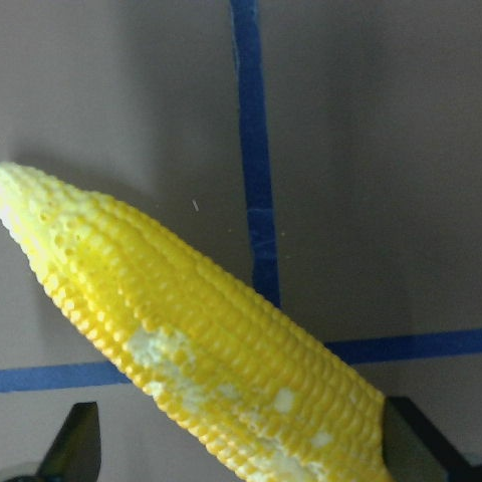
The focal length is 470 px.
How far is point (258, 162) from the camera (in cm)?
17.5
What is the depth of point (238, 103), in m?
0.172
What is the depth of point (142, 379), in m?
0.140
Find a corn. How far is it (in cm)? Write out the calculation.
Location: (271, 402)
Endpoints: (139, 388), (231, 275)
Size in pixels = sqrt((231 - 139)**2 + (388 - 275)**2) = 146 px
Actual size ~ 4.5 cm
Distance from the camera = focal length * actual size / size in pixels = 470 * 4.5 / 146 = 14.5 cm
